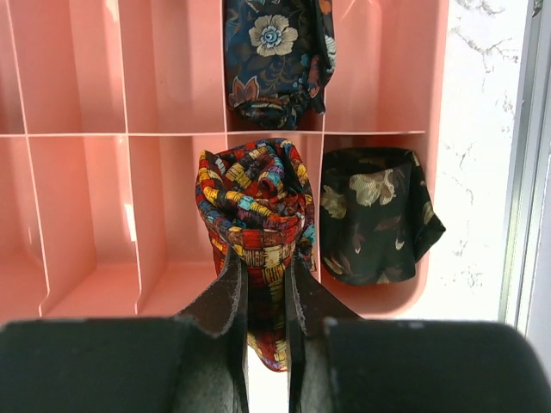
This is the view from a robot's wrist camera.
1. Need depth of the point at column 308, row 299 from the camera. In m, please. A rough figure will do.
Roughly 0.09 meters from the viewpoint.
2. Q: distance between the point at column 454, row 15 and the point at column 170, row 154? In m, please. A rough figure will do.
Around 0.25 meters.
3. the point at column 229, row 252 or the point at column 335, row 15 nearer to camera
the point at column 229, row 252
